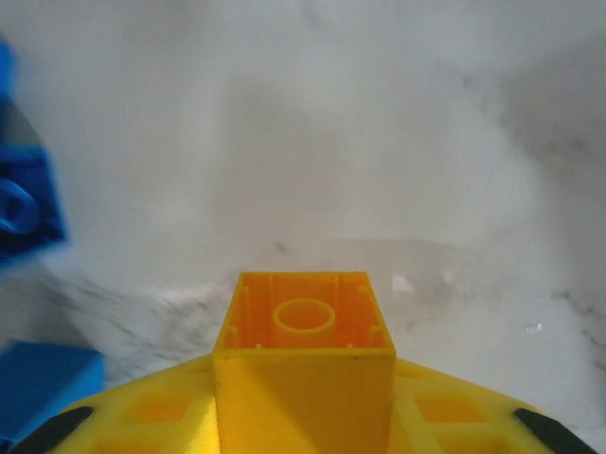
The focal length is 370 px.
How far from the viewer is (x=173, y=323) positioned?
0.13m

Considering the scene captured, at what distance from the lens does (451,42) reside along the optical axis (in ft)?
0.35

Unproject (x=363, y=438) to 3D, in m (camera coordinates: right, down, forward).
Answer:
(0.011, 0.039, 0.069)

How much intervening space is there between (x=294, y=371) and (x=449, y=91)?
0.297 ft

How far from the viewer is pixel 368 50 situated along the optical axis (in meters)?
0.11

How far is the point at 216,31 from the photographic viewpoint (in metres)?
0.11

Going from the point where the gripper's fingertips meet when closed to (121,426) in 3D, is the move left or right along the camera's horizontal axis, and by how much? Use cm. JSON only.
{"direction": "left", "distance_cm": 3.0}

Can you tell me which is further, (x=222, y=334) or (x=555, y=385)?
(x=555, y=385)

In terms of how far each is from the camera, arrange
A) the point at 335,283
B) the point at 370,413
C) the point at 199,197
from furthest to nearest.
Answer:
the point at 199,197
the point at 335,283
the point at 370,413

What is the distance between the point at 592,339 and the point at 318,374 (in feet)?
0.37

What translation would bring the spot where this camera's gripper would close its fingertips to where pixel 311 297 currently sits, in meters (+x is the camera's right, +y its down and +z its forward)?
(0.002, -0.019, 0.001)

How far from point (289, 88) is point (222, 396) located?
3.34 inches

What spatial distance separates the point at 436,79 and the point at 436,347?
8.7 centimetres

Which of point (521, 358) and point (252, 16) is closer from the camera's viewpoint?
point (252, 16)

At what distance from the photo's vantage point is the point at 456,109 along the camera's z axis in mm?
110

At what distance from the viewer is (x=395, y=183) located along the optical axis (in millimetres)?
116

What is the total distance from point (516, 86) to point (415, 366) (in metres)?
0.09

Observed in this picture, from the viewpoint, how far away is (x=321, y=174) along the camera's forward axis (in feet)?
0.38

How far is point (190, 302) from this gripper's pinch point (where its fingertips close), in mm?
53

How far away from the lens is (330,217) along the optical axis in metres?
0.12

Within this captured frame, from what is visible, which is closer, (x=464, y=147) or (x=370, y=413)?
(x=370, y=413)

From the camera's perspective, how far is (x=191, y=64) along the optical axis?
0.359 feet

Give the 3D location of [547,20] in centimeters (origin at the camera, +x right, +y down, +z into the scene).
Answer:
(6.9, -5.9, 10.3)

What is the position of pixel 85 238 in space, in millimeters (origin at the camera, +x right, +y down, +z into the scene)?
(-73, 3, 124)

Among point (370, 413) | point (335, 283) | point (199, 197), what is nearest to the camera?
point (370, 413)

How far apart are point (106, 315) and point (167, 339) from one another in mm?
23

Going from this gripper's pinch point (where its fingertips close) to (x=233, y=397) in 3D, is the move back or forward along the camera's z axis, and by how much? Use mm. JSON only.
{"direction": "back", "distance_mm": 27}
